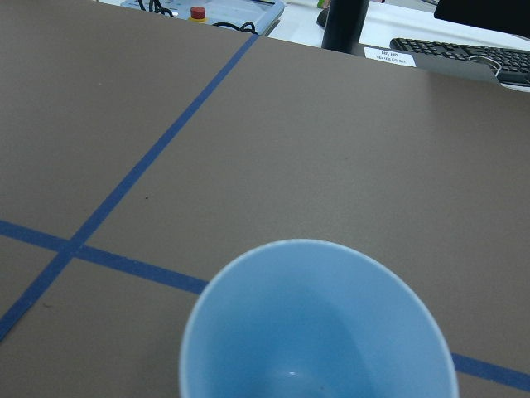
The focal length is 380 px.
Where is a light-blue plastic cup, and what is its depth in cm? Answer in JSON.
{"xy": [304, 318], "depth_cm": 17.9}
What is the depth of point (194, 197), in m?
0.282
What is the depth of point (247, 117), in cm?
37.0
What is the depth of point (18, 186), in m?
0.272
